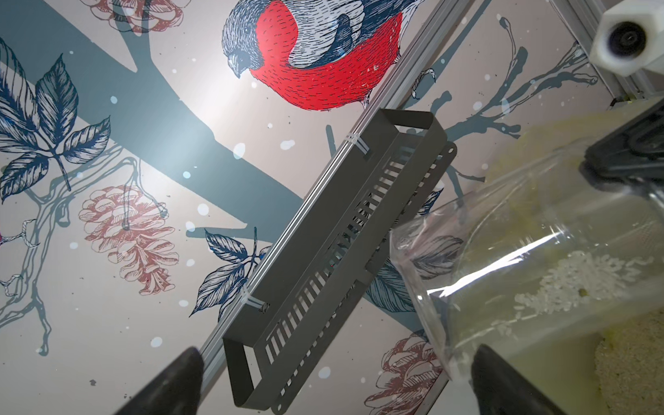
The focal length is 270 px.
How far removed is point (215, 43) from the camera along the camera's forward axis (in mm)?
405

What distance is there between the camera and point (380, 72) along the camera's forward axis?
46.8cm

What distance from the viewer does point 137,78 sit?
389mm

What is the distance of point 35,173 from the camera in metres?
0.376

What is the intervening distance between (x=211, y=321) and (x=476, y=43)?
65.8 cm

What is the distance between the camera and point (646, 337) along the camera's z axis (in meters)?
0.323

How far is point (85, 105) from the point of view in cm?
37.9

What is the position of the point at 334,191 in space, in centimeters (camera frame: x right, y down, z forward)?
(0.3, -2.4, 42.2)

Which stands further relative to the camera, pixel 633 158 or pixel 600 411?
pixel 600 411

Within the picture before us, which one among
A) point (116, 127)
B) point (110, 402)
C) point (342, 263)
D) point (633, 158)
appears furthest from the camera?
point (110, 402)

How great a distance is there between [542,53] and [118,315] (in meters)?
0.871

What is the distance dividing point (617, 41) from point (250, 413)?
646 millimetres

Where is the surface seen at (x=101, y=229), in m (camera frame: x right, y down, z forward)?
(-0.338, 0.030, 0.405)

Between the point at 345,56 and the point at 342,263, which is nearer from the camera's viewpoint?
the point at 342,263

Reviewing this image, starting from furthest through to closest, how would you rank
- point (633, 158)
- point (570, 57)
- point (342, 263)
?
point (570, 57) → point (342, 263) → point (633, 158)

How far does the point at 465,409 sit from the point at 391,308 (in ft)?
0.643

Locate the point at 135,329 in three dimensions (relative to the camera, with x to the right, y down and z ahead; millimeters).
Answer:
(-307, 177, 434)

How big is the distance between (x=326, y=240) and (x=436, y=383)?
1.310 ft

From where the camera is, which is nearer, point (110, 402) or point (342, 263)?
point (342, 263)

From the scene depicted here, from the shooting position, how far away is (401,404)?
1.900ft

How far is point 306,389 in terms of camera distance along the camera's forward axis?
526 millimetres

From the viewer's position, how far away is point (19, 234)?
38.0cm

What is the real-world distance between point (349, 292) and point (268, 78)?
326 millimetres
